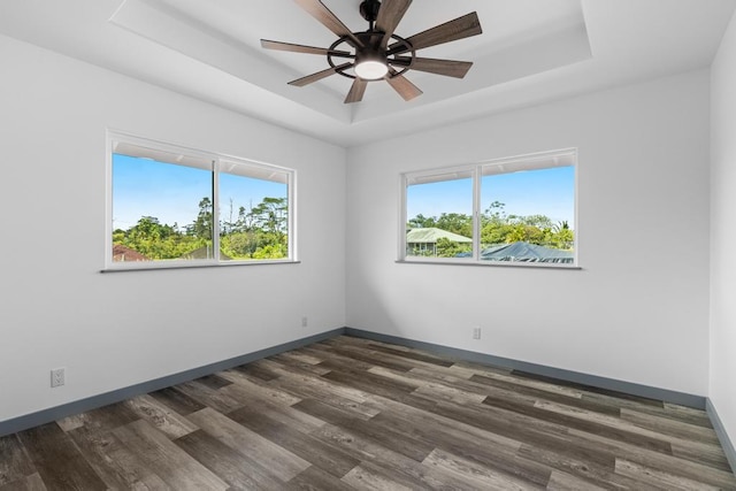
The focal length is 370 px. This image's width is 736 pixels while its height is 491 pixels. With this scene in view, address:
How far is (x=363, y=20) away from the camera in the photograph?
2617mm

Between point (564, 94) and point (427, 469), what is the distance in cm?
317

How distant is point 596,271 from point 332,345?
2909 mm

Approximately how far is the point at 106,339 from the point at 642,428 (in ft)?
12.8

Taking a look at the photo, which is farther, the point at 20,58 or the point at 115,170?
the point at 115,170

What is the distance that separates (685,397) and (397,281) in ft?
9.17

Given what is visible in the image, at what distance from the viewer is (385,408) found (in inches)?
110

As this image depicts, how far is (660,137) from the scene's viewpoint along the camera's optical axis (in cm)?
292

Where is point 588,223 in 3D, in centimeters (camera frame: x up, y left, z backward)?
(19, -194, -325)

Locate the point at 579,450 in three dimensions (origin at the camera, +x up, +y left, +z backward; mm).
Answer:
(-1239, -1277, -2236)

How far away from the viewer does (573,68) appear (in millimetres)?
2787

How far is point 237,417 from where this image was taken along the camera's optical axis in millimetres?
2648

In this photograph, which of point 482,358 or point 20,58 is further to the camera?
point 482,358

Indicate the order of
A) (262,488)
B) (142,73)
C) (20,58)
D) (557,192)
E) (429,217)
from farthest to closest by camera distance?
(429,217) > (557,192) > (142,73) > (20,58) > (262,488)

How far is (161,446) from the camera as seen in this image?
2.27m

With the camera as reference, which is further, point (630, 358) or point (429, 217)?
point (429, 217)

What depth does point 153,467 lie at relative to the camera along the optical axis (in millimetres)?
2066

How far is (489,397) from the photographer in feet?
9.84

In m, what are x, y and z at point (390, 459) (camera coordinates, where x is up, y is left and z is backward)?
(-1.24, -0.13, -2.15)

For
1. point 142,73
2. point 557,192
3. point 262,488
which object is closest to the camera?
point 262,488

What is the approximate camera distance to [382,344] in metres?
4.58

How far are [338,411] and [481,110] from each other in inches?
119

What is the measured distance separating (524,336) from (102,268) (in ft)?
12.2
